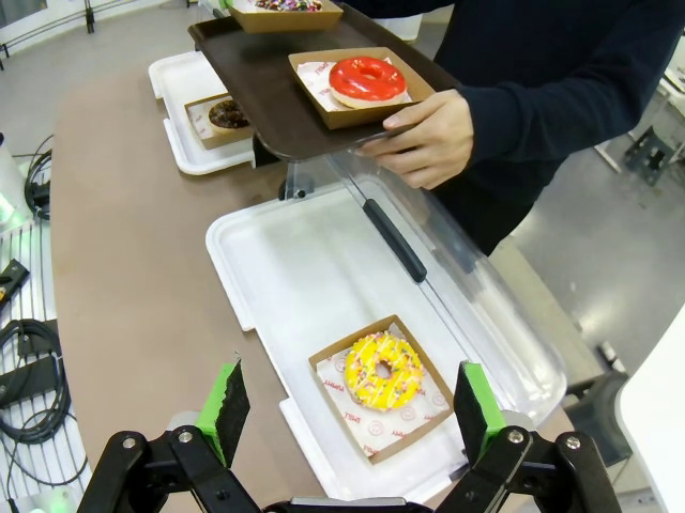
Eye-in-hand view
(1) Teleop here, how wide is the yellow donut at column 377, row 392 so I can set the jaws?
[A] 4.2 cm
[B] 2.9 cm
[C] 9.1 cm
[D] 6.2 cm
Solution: C
